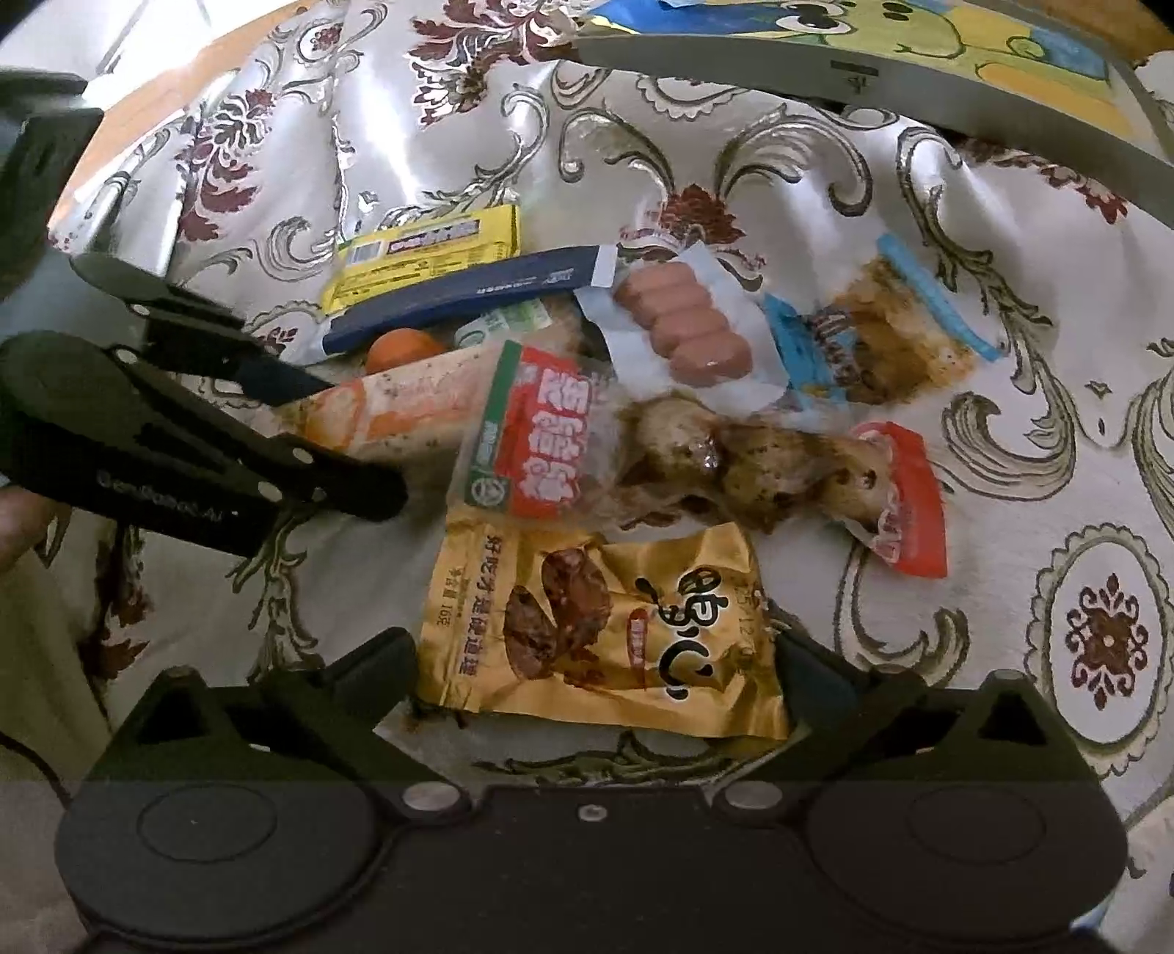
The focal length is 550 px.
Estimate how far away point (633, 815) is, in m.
0.053
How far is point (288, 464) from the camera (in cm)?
13.4
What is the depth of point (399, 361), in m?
0.190
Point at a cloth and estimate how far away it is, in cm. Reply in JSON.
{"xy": [365, 117], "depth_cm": 26.1}
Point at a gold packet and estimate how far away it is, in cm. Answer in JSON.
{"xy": [564, 624], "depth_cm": 14.1}
